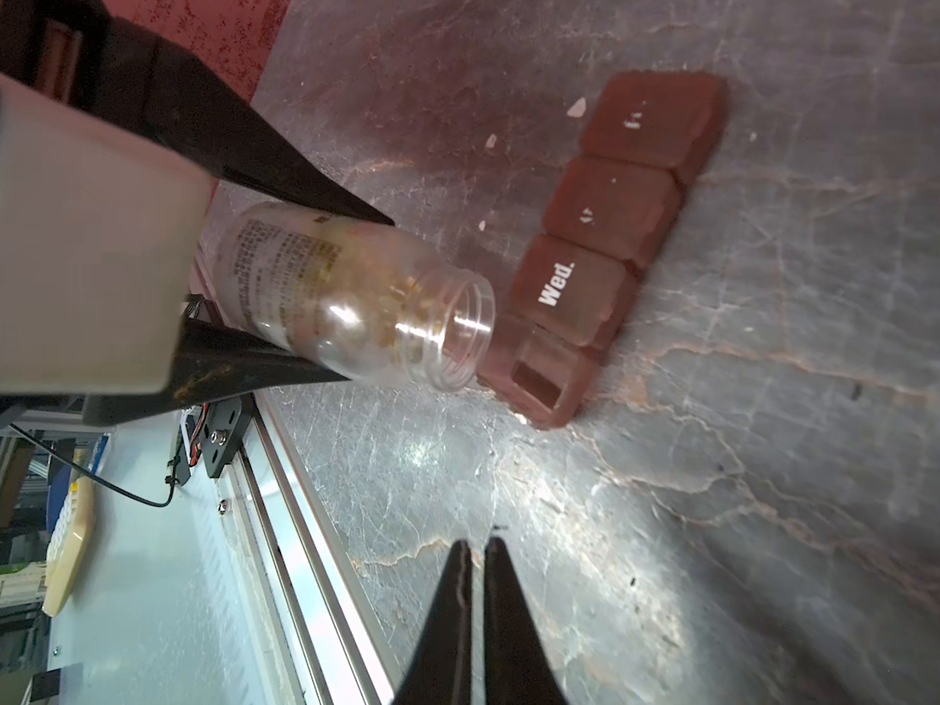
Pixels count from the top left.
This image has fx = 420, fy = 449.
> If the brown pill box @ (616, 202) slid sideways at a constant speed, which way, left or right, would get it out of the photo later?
left
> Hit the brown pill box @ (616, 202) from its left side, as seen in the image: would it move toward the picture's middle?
no
